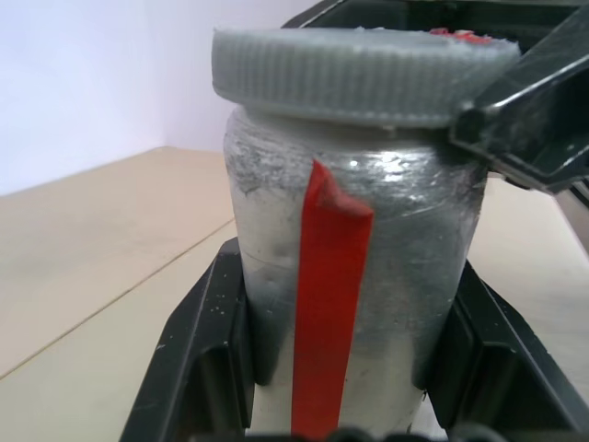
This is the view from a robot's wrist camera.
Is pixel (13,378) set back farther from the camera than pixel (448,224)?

Yes.

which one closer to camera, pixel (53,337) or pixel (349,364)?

Pixel (349,364).

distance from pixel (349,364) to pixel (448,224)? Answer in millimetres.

About 29 mm.

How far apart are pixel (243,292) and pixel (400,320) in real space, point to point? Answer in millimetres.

About 28 mm.

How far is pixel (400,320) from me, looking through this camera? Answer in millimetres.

About 59 mm.

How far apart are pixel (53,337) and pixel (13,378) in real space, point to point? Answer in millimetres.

About 37 mm.

